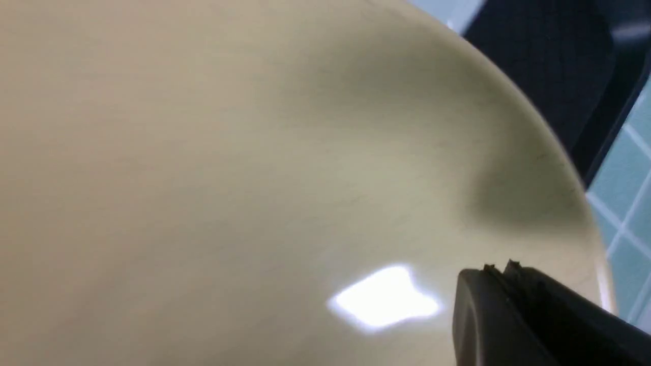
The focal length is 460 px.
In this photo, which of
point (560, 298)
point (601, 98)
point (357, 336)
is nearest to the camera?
point (560, 298)

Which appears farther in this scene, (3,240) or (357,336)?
(357,336)

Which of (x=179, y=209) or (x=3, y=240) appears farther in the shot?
(x=179, y=209)

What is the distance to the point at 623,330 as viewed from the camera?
0.08 meters

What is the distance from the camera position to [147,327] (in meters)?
0.17

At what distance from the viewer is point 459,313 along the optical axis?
106 millimetres

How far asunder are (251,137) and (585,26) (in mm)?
196

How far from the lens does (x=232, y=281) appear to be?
0.18 metres

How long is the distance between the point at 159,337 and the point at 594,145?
239 millimetres

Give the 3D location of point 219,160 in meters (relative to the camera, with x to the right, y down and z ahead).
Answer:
(-0.040, -0.010, 0.169)

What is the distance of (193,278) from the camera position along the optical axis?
0.573 ft

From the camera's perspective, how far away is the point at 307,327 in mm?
191

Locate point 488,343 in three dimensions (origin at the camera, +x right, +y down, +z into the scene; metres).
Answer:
(0.027, 0.026, 0.078)

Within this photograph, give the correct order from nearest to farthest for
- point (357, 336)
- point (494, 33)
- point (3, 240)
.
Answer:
1. point (3, 240)
2. point (357, 336)
3. point (494, 33)

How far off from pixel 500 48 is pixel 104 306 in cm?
20.6

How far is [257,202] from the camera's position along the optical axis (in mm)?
179

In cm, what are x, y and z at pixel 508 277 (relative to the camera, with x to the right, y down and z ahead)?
(4.0, 2.0, 10.3)

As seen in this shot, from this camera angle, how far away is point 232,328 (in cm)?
18.2

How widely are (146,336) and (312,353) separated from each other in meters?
0.07

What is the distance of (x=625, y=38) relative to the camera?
258 mm

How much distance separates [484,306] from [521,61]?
17.9 cm
